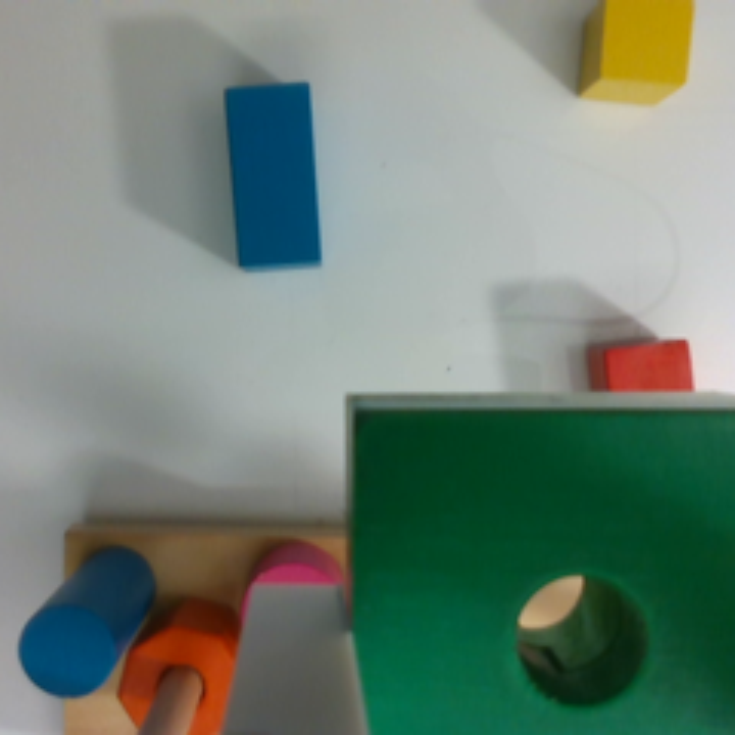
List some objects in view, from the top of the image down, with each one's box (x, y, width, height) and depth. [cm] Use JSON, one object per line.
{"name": "yellow block", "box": [579, 0, 116, 104], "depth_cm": 31.3}
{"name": "blue rectangular block", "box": [227, 83, 95, 187], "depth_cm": 31.8}
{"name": "red block", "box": [588, 340, 107, 52], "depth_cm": 31.9}
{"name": "wooden peg board", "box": [64, 524, 282, 211], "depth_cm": 33.5}
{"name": "pink cylinder", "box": [242, 542, 104, 77], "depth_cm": 31.5}
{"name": "blue cylinder", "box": [18, 548, 138, 150], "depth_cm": 27.7}
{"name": "orange hexagonal block", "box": [119, 600, 120, 135], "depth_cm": 31.1}

